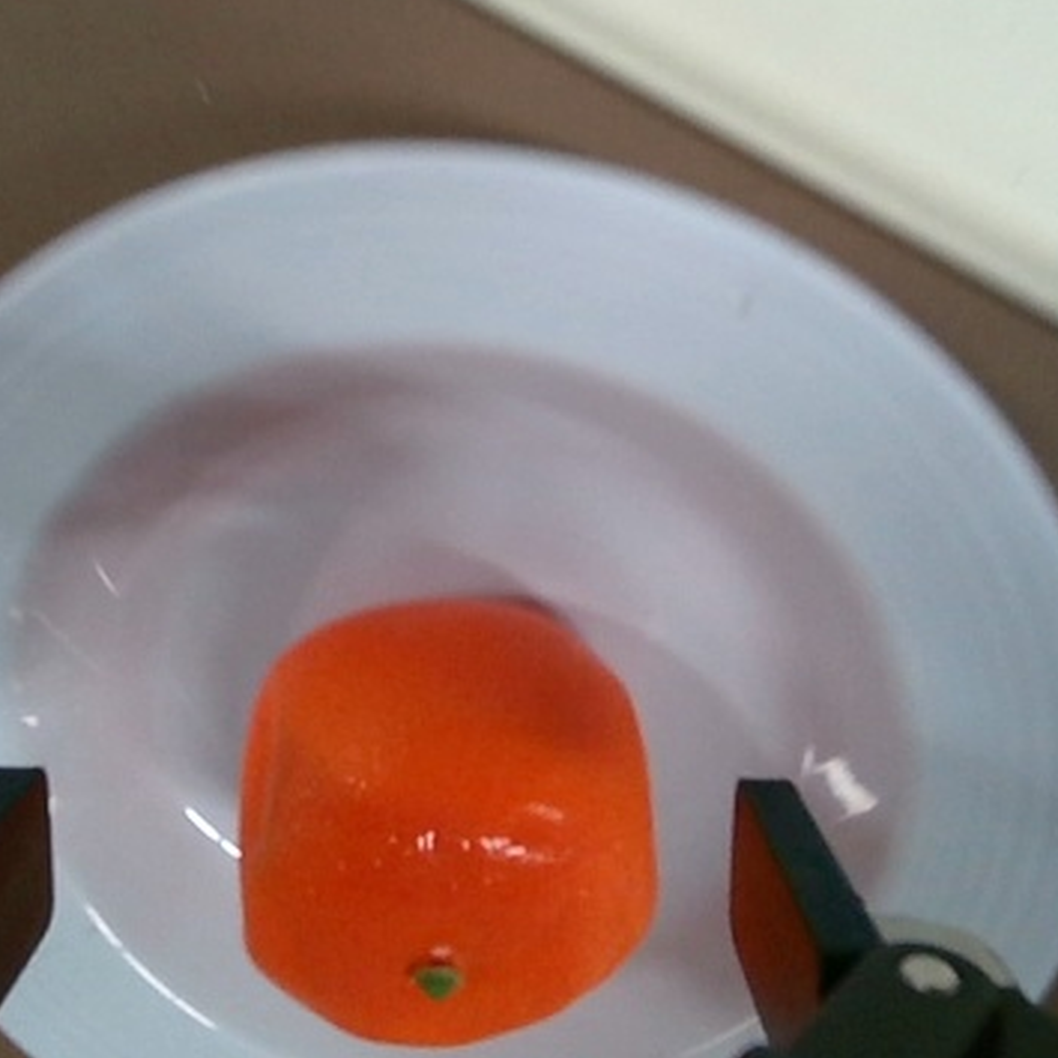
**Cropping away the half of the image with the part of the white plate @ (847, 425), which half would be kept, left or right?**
left

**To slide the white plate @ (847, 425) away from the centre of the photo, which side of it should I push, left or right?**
left

